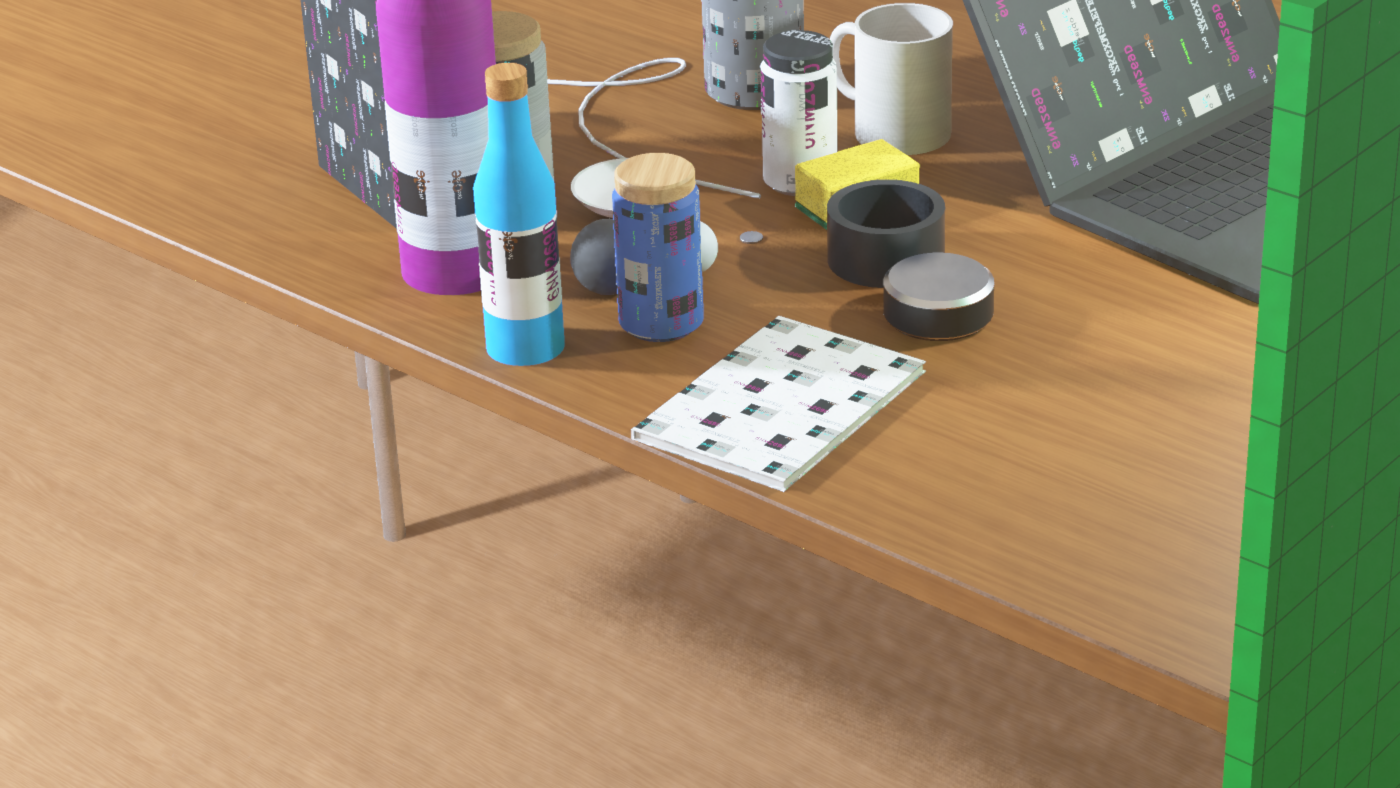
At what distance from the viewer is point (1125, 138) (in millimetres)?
2469

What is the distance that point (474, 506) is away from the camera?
3775 mm

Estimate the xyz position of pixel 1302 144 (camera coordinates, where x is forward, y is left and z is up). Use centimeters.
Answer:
(163.0, -33.3, 13.8)

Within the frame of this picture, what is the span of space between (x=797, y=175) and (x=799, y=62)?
94 millimetres

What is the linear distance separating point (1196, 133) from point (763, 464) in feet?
2.05

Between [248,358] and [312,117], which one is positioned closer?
[312,117]

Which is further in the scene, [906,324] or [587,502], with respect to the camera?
[587,502]

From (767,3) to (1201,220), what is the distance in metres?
0.43

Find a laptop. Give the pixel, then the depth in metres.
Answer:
(1145, 121), 2.485 metres

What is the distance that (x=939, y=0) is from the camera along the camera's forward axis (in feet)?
9.18

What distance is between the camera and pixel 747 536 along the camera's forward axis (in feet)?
12.13

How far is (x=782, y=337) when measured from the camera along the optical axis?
2.25 m

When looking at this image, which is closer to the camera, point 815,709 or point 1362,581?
point 1362,581

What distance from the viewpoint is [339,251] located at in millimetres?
2406

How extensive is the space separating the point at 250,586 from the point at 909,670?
0.82 metres

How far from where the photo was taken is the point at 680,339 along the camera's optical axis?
2266 mm

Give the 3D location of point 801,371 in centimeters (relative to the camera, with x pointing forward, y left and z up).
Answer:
(220.2, -7.6, 1.7)

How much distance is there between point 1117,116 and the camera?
2.47 meters
